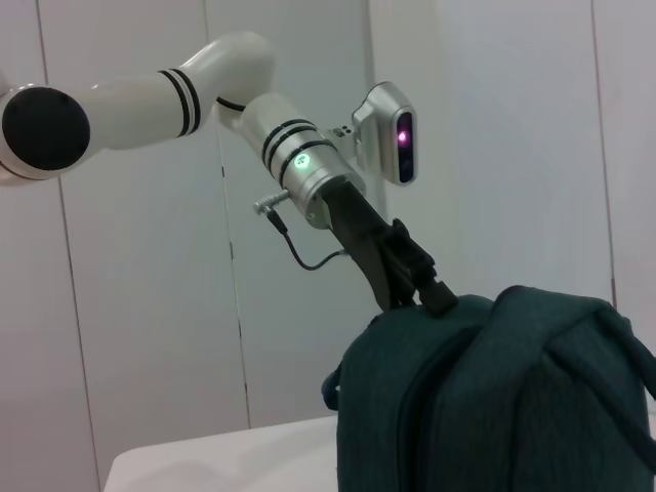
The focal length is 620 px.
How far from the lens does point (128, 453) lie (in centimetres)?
72.3

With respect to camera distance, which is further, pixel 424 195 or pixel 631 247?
pixel 424 195

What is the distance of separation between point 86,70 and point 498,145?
97.9 centimetres

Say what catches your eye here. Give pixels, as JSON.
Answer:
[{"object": "bag", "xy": [492, 400]}]

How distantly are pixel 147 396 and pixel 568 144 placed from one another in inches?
45.79

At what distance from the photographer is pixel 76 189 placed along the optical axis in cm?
145.1

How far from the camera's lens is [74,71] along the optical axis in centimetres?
142.7

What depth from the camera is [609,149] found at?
0.723 metres

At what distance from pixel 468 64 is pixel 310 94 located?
1.824 ft

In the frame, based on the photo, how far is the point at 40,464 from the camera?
152.7 cm

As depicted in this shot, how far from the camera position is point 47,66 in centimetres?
142.2

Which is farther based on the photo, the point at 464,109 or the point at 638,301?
the point at 464,109

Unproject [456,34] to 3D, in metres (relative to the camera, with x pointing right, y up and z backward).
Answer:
(0.200, 0.354, -1.028)

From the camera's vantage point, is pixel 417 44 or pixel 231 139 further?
pixel 231 139

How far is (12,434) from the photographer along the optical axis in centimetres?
151.1

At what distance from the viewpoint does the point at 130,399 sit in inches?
60.04

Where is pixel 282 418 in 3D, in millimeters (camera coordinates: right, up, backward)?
(-131, -425, -1557)

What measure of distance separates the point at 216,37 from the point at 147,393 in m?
0.868
